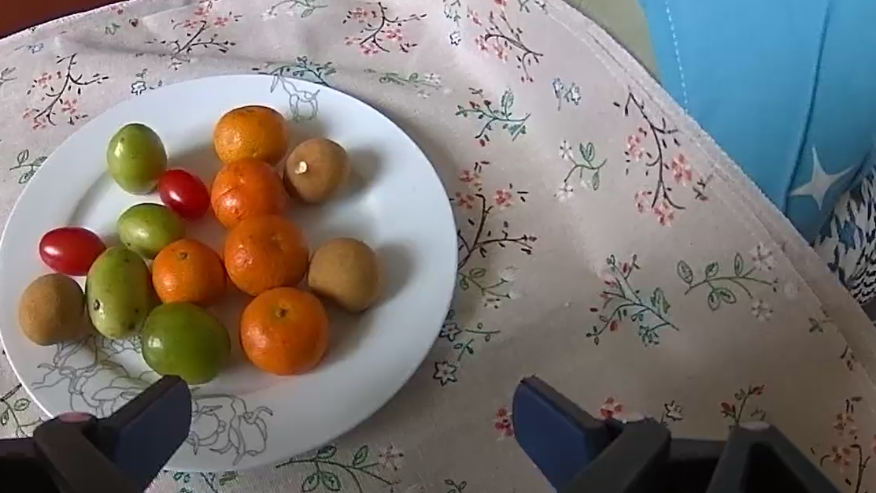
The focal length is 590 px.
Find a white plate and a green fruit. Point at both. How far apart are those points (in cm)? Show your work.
White plate: at (251, 416), depth ~ 20.3 cm
Green fruit: at (186, 342), depth ~ 20.0 cm
Offset across the image ~ 3.5 cm
Depth offset = 20.3 - 20.0 = 0.3 cm
Straight-line distance = sqrt(offset across the image**2 + depth offset**2) = sqrt(3.5**2 + 0.3**2) = 3.5 cm
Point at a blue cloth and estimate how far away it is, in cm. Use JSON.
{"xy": [798, 25], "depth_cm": 13.2}
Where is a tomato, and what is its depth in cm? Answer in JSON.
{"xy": [186, 196], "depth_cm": 25.1}
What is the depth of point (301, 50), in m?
0.338
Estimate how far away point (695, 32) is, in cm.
17.3
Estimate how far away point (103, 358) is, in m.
0.217
